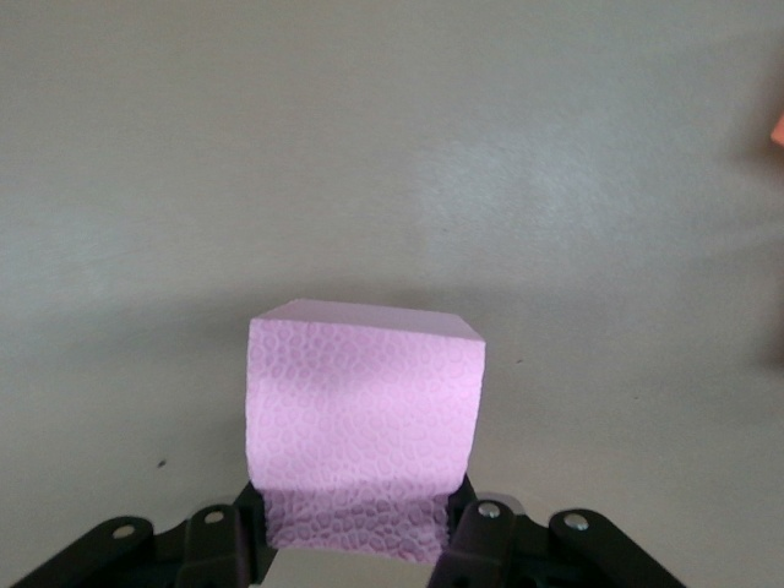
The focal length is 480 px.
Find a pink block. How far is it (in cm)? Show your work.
Pixel: (363, 401)
Edge pixels: (247, 418), (472, 441)
Span in the image = √((472 − 247)² + (441 − 418)²) = 226 px
Real span ≈ 5.6 cm
Distance from the camera = focal length × real span / span in the image = 480 × 5.6 / 226 = 11.9 cm
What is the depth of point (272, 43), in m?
0.219
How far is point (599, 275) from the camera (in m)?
0.226
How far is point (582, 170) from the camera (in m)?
0.222
